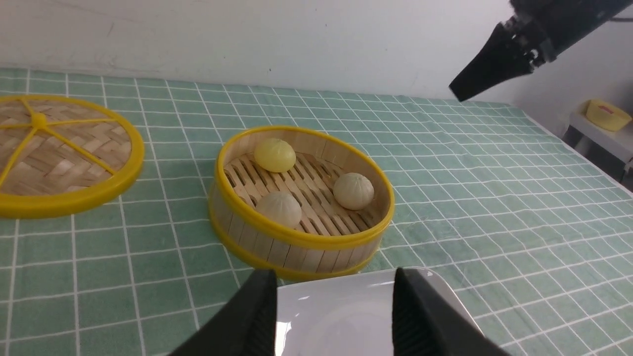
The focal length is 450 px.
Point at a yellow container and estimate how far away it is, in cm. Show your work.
Pixel: (607, 114)
Edge pixels: (601, 128), (612, 105)
Apparent size = sqrt((612 - 601)^2 + (128 - 105)^2) = 25 px
Real size: about 7.3 cm
Distance = focal length * real size / apparent size = 450 * 7.3 / 25 = 131.4 cm
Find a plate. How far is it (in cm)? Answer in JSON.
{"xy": [337, 306], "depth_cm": 45.5}
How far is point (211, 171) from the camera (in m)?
0.587
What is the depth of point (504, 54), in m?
0.424
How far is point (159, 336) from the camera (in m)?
0.381
